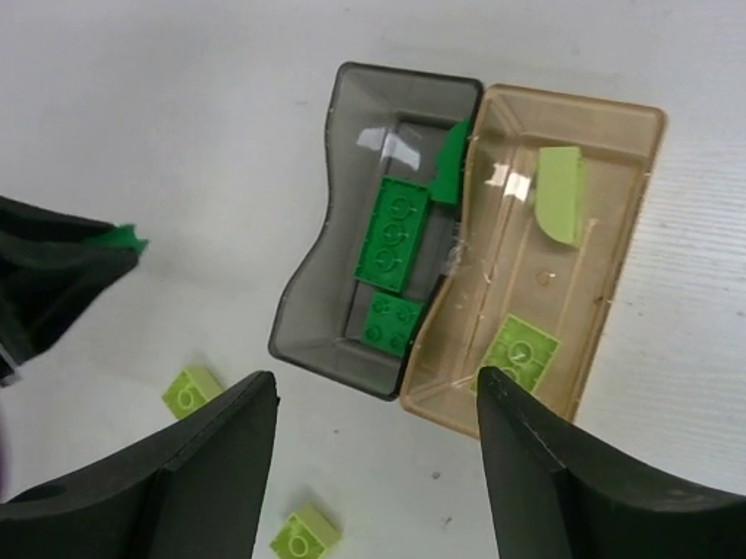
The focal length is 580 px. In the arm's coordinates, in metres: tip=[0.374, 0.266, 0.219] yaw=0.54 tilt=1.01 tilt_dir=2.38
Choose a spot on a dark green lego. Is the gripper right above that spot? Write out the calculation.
Dark green lego: at (391, 320)
Spot straight below the gripper: (520, 366)
Gap right in the picture ≈ -0.068 m
Gap up in the picture ≈ 0.027 m
Picture right, in the arm's axes = (cos(yaw), sin(yaw)) = (cos(0.54), sin(0.54)) = (0.858, 0.514)
Picture up, in the arm's axes = (-sin(yaw), cos(yaw)) = (-0.514, 0.858)
Move = gap right × picture right + gap up × picture up = -0.068 × (0.858, 0.514) + 0.027 × (-0.514, 0.858) = (-0.072, -0.012) m
Goal = tip + move = (0.374, 0.266) + (-0.072, -0.012) = (0.302, 0.254) m
Length of the move = √((-0.072)² + (-0.012)²) = 0.073 m
Lined up (within 0.02 m)? 0.073 ≥ 0.02, so no
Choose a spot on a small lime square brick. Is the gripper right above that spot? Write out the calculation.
Small lime square brick: at (194, 386)
Spot straight below the gripper: (520, 366)
Gap right in the picture ≈ -0.214 m
Gap up in the picture ≈ -0.013 m
Picture right, in the arm's axes = (cos(yaw), sin(yaw)) = (cos(0.54), sin(0.54)) = (0.858, 0.514)
Picture up, in the arm's axes = (-sin(yaw), cos(yaw)) = (-0.514, 0.858)
Move = gap right × picture right + gap up × picture up = -0.214 × (0.858, 0.514) + (-0.013) × (-0.514, 0.858) = (-0.177, -0.121) m
Goal = tip + move = (0.374, 0.266) + (-0.177, -0.121) = (0.197, 0.145) m
Length of the move = √((-0.177)² + (-0.121)²) = 0.214 m
Lined up (within 0.02 m)? 0.214 ≥ 0.02, so no
